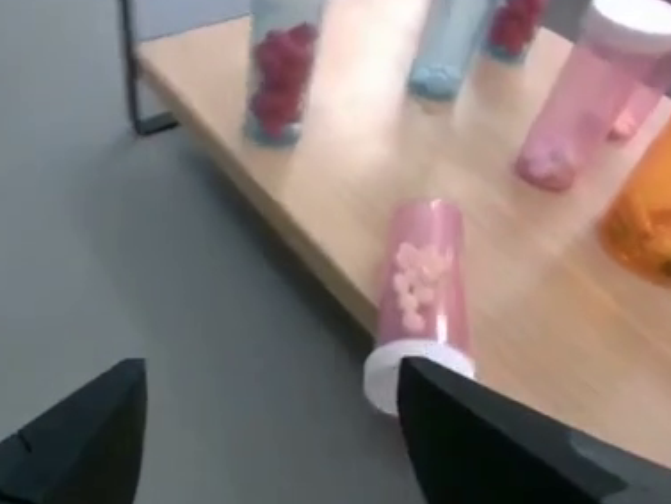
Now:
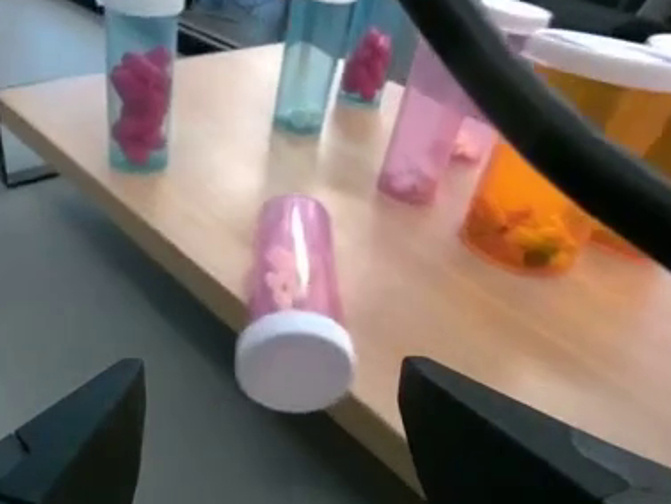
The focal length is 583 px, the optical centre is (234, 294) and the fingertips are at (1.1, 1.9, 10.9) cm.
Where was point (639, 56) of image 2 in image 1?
out of view
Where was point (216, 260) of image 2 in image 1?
[347, 254]
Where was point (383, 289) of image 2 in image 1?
[509, 292]
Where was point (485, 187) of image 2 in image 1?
[633, 184]
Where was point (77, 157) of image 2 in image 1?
[213, 125]
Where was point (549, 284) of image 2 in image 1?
out of view
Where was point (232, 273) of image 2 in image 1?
[361, 268]
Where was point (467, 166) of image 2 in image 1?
[618, 146]
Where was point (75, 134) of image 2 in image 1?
[213, 96]
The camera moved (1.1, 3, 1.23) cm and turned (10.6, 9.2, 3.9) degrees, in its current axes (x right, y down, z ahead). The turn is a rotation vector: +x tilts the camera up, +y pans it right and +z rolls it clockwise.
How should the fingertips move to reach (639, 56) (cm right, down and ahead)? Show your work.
In image 1: out of view, so can't triangulate
Depth ≈ 14.9 cm
Right of the camera ≈ 10.5 cm
Down from the camera ≈ -6.2 cm
From the fingertips = (right, down, depth) - fingertips = (10.5, -6.2, 14.9) - (1.1, 1.9, 10.9) = (9.4, -8.1, 4.0) cm
Between the fingers? no
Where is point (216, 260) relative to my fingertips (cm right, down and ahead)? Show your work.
In image 1: (347, 254)
Lens distortion: small
Corrected for the turn = (347, 254) rotated by (-10.6, -9.2, -3.9) degrees = (253, 358)
Disparity in y = 358 - 260 = 98 px
Pixels from centre = 358 - 294 = 64 px
Depth = (focal length · move down - pixels from centre · move ahead) / disparity = (583 · 3 - 64 · 1.23) / 98 = (1749 - 78.72) / 98 = 1670.28 / 98 = 17.0 cm
Right of the camera = (x - centre x) · depth / focal length = (216 - 234) · 17.0 / 583 = -0.5 cm
Down from the camera = (y - centre y) · depth / focal length = (260 - 294) · 17.0 / 583 = -1.0 cm
From the fingertips = (right, down, depth) - fingertips = (-0.5, -1.0, 17.0) - (1.1, 1.9, 10.9) = (-1.6, -2.9, 6.1) cm
Between the fingers? no
